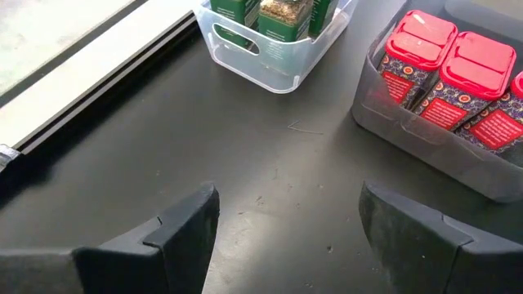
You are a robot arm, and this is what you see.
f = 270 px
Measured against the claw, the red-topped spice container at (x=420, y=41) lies right.
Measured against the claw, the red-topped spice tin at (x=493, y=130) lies right.
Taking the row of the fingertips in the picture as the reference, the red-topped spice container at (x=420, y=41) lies above it.
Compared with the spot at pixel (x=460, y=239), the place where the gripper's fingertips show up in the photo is higher.
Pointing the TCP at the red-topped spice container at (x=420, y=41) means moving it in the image up.
